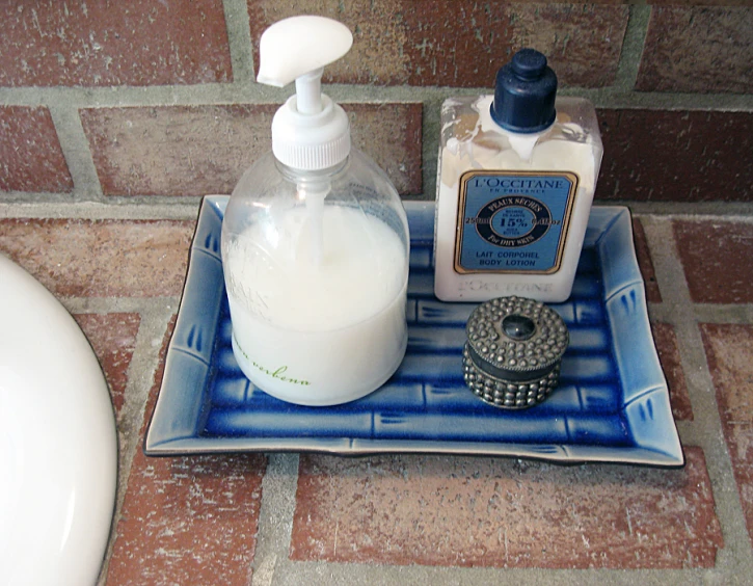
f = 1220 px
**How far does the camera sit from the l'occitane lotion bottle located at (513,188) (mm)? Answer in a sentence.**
The l'occitane lotion bottle located at (513,188) is at a depth of 584 millimetres.

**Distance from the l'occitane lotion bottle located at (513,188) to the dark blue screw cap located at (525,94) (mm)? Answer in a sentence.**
As the crow flies, the dark blue screw cap located at (525,94) to the l'occitane lotion bottle located at (513,188) is 52 millimetres.

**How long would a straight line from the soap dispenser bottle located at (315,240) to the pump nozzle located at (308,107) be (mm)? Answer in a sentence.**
The soap dispenser bottle located at (315,240) and the pump nozzle located at (308,107) are 74 millimetres apart.

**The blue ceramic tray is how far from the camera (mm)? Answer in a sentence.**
In camera coordinates, the blue ceramic tray has a depth of 596 millimetres.

